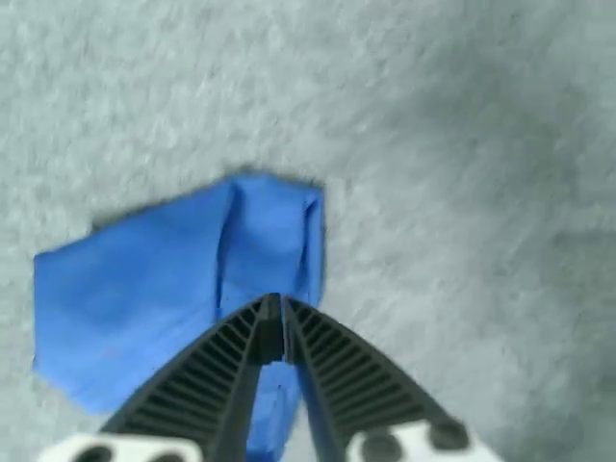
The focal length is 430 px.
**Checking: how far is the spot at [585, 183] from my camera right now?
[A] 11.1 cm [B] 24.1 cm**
B

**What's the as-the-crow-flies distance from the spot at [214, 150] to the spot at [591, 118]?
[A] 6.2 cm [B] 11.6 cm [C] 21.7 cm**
C

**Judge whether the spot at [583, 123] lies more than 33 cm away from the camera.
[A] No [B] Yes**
A

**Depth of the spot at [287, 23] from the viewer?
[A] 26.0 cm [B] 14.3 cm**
A

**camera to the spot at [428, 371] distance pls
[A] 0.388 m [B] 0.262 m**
B

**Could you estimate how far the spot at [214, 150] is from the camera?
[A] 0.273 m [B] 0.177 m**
A

